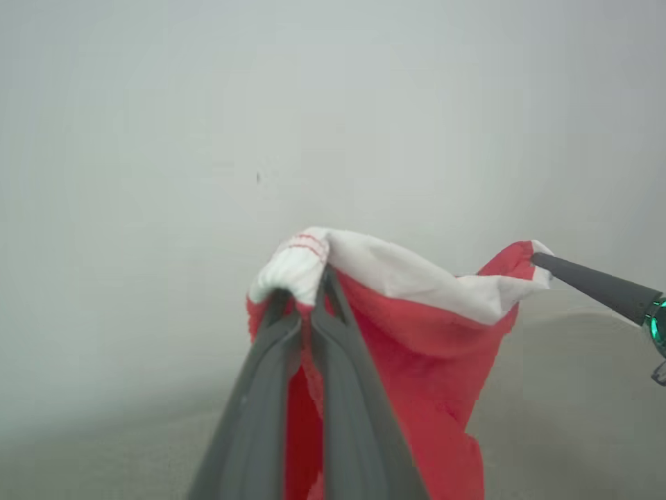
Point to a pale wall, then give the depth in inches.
(134,138), 14 inches

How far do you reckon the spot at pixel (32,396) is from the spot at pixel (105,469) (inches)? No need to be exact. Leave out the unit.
8

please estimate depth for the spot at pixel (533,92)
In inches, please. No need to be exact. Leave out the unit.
22

